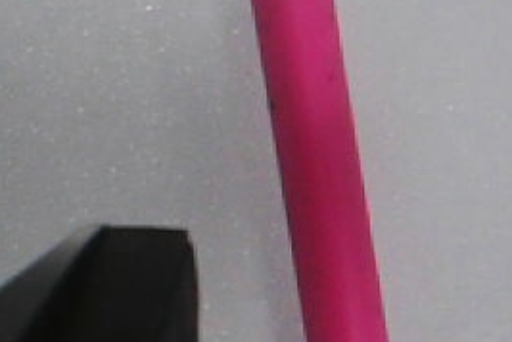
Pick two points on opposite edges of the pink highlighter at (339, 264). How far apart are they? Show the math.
True span ~ 1.5 cm
Opposite edges: (296, 271), (375, 259)
Span in the image = sqrt((375 - 296)**2 + (271 - 259)**2) = 80 px
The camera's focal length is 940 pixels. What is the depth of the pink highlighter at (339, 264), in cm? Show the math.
Distance from the camera = focal length * true span / span in the image = 940 * 1.5 / 80 = 17.6 cm
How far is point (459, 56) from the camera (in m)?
0.192
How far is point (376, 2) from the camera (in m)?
0.190
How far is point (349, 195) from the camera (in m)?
0.174
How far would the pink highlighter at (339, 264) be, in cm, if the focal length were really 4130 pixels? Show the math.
Distance from the camera = focal length * true span / span in the image = 4130 * 1.5 / 80 = 77.4 cm
